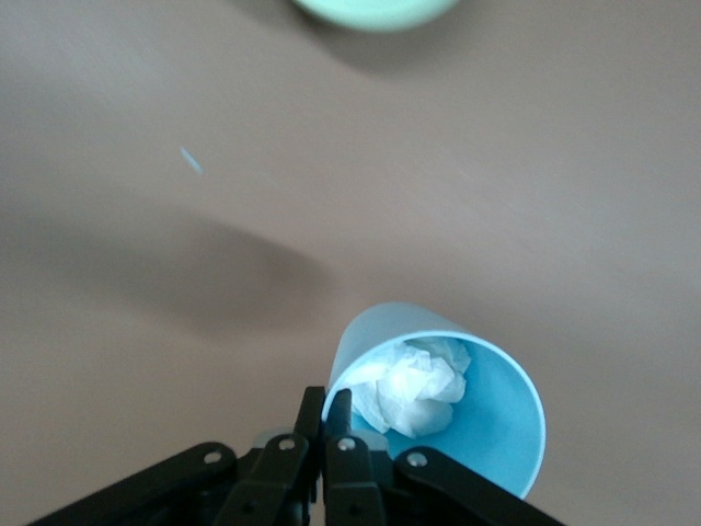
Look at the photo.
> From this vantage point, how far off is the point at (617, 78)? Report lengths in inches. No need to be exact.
12
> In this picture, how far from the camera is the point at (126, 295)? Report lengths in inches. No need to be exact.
11
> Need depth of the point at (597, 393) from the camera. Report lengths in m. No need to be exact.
0.37
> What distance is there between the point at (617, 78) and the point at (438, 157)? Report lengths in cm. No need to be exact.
14
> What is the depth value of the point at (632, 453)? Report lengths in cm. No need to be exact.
39
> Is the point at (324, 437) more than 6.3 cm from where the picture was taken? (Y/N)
Y
